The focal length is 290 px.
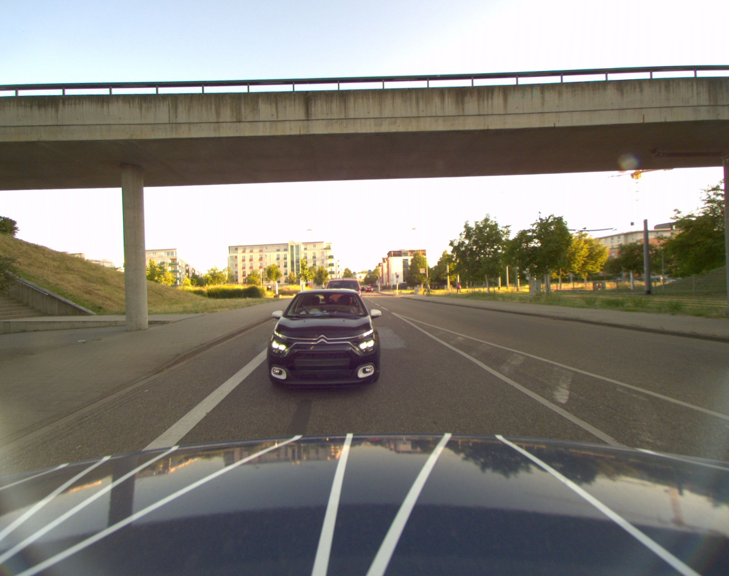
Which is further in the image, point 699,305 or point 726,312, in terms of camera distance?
point 699,305

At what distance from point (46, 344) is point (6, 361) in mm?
2555

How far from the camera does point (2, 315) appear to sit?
39.2 feet

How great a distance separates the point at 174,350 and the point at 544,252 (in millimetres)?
21075

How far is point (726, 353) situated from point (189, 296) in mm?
33321

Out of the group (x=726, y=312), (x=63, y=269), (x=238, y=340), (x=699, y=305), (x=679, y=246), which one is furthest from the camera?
(x=679, y=246)

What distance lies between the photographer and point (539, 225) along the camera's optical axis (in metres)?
20.6

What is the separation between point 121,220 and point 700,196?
3741 centimetres

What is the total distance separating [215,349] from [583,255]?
2038 inches

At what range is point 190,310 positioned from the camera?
17.4 m

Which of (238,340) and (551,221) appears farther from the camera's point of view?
(551,221)

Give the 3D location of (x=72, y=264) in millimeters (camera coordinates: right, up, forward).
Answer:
(-21604, 1756, 20391)

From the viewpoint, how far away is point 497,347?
7483 mm

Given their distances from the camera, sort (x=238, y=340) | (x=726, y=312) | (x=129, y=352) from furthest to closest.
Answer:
(x=726, y=312) > (x=238, y=340) > (x=129, y=352)

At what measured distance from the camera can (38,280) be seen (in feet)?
48.8

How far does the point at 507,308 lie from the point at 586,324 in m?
6.19

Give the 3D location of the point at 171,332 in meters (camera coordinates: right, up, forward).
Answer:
(-6.59, -1.52, 9.58)

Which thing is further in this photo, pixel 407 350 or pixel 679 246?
pixel 679 246

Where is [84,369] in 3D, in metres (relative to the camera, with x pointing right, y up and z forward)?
(-5.54, -1.61, 5.47)

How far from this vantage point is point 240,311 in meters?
17.2

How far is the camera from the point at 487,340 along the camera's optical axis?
27.6 feet

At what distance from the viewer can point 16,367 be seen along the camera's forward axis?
5556 millimetres

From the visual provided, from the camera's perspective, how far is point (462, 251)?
92.5 feet
